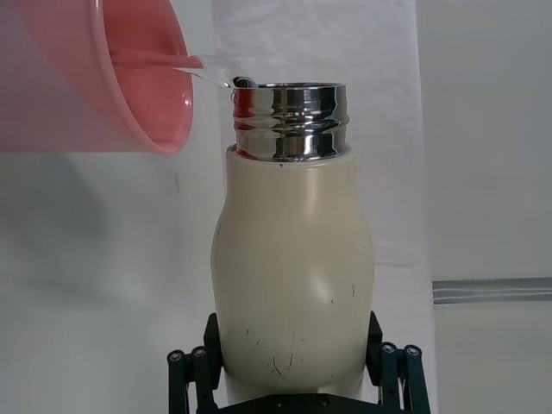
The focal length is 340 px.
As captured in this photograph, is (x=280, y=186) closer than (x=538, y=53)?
Yes

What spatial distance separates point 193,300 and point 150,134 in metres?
0.248

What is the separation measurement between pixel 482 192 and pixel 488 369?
1.300ft

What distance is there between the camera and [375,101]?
0.527 metres

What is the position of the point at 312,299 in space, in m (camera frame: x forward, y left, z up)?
(0.123, -0.012, -0.032)

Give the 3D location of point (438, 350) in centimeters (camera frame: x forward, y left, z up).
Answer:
(76.3, -36.0, -31.3)

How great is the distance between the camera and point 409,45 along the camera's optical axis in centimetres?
52.2

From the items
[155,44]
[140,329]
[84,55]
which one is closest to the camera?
[84,55]

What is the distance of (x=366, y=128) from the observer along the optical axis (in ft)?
1.733

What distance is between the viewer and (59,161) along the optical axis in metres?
0.183

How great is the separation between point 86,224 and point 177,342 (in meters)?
0.156

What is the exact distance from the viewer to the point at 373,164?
52.7 centimetres

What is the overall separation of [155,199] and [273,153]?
0.203m

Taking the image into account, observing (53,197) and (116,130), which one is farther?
(53,197)

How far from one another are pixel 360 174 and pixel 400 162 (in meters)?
0.063

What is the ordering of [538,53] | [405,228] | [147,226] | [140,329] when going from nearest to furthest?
[140,329]
[147,226]
[405,228]
[538,53]

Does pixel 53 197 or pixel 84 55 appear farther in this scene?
pixel 53 197

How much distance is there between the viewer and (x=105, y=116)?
105 mm

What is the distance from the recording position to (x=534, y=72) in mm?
706

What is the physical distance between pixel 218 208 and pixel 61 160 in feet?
0.924

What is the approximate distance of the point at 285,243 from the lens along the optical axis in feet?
0.389

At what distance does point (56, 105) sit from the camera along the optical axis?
10.5 cm

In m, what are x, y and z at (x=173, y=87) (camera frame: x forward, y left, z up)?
(0.152, 0.048, 0.056)
